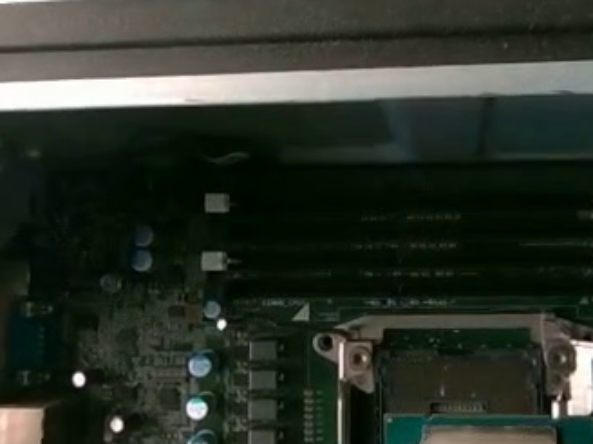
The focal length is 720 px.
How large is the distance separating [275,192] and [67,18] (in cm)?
15.0

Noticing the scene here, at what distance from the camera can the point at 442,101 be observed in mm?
117

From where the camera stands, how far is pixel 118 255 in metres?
0.282

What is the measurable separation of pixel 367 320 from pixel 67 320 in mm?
113

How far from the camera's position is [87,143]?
23.7 centimetres

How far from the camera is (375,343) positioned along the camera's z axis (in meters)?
0.257

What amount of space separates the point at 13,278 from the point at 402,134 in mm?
145

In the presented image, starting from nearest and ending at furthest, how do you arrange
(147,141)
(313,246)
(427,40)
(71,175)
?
(427,40)
(147,141)
(313,246)
(71,175)

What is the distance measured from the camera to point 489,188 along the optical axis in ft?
0.828

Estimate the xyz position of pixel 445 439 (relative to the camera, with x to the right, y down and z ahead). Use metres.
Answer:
(0.032, 0.047, 0.154)

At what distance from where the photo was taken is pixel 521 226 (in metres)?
0.248

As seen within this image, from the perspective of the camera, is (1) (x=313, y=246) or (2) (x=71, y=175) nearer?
(1) (x=313, y=246)

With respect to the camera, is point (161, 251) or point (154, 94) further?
point (161, 251)

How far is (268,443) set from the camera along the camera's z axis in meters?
0.259

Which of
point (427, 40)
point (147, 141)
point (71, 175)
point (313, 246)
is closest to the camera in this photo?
point (427, 40)

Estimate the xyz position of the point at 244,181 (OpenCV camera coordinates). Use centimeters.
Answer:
(-1.8, -1.5, 27.3)

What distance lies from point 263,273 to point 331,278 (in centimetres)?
2.5

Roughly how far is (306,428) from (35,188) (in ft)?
0.404

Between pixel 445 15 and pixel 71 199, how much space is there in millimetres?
209

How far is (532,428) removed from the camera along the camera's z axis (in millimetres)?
157

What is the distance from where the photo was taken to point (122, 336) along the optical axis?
280 millimetres

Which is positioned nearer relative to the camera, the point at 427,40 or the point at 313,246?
the point at 427,40

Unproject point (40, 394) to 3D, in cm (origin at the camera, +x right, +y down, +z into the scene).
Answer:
(-8.9, 6.0, 27.1)
